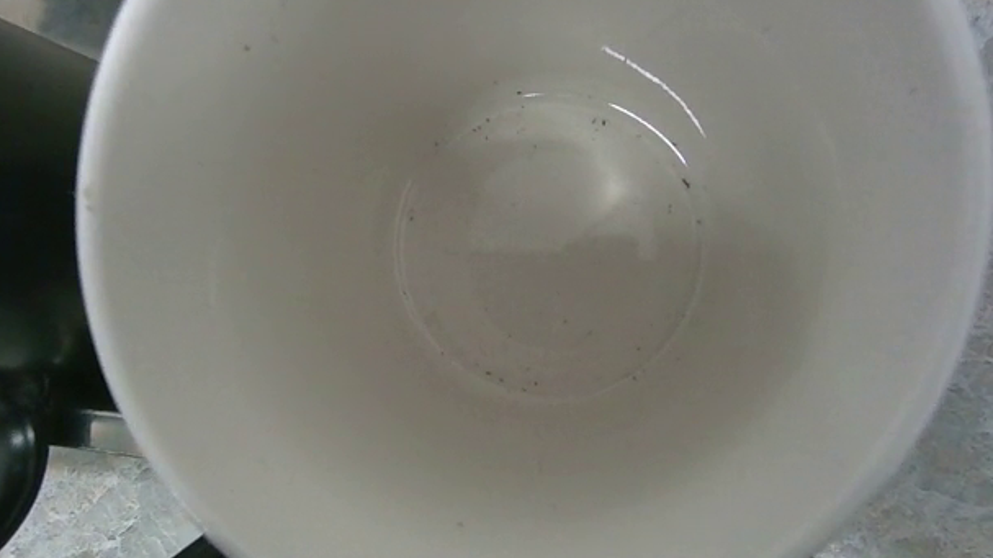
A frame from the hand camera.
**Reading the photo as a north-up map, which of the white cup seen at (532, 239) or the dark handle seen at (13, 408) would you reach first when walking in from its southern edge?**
the dark handle

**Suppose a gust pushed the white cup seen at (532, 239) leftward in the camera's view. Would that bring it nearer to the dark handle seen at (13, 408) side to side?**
yes

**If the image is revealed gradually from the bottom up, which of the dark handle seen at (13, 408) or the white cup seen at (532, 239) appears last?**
the white cup

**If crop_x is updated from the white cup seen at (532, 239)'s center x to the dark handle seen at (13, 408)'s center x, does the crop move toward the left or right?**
left

